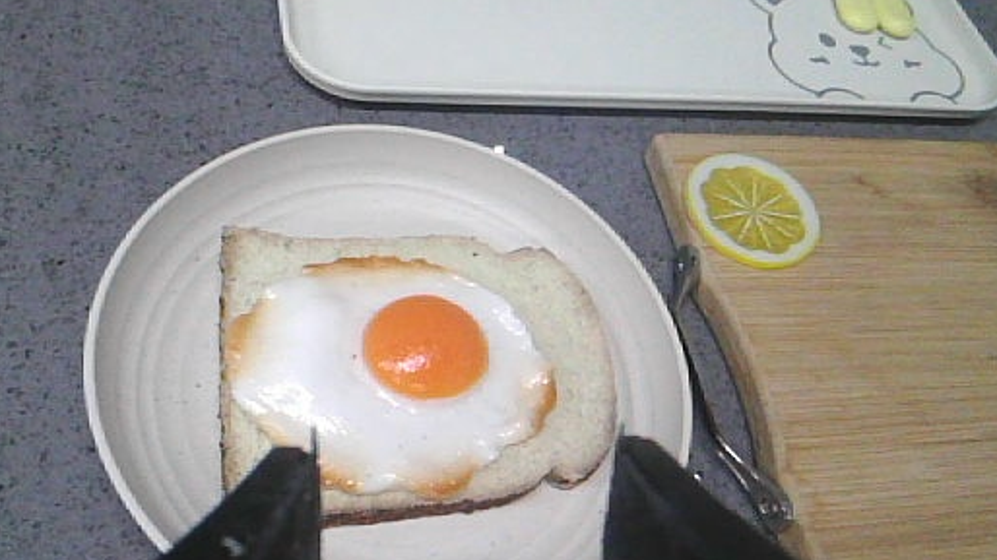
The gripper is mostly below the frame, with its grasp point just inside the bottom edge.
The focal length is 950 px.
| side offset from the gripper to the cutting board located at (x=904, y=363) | 0.176 m to the right |
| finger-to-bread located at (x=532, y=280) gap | 0.237 m |
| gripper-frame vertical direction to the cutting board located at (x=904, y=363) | down |
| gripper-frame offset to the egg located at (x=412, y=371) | 0.012 m to the left, 0.063 m down and 0.182 m forward |
